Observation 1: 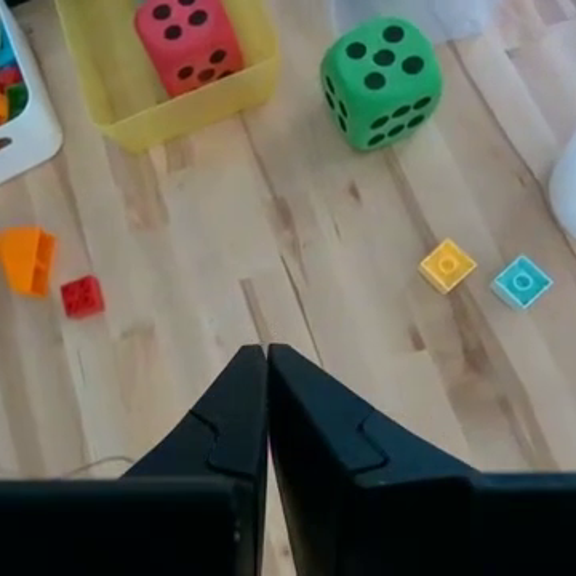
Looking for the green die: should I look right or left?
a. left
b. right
b.
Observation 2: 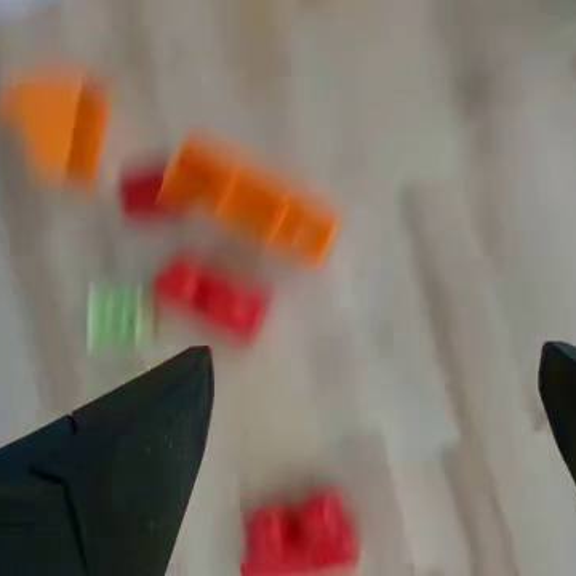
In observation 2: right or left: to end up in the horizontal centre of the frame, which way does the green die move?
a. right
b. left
a.
